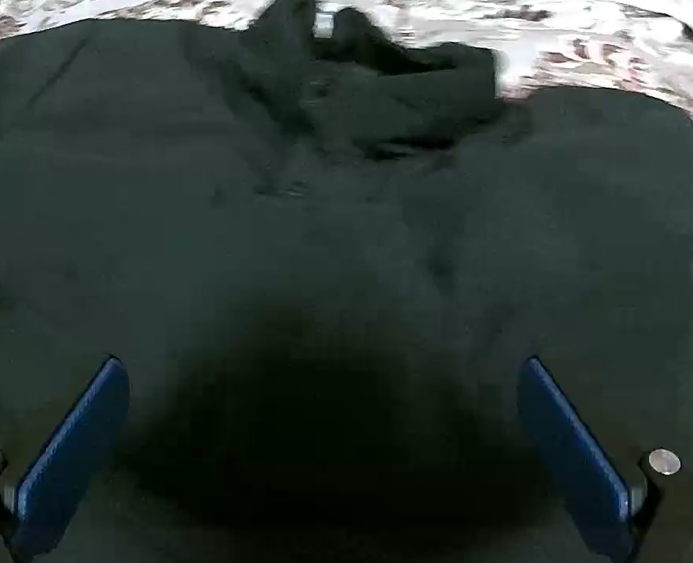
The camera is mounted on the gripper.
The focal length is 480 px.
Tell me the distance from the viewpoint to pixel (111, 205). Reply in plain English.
Looking through the camera, pixel (111, 205) is about 21.7 centimetres away.
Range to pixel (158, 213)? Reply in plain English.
In this image, the depth of pixel (158, 213) is roughly 22.4 centimetres.
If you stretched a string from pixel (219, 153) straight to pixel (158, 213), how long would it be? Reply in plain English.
Taking depth into account, pixel (219, 153) and pixel (158, 213) are 6.8 centimetres apart.
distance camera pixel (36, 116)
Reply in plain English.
The depth of pixel (36, 116) is 22.9 centimetres.
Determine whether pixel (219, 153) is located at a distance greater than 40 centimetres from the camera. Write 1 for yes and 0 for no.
0
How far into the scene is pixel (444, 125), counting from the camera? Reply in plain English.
From the lens, pixel (444, 125) is about 30.7 centimetres away.
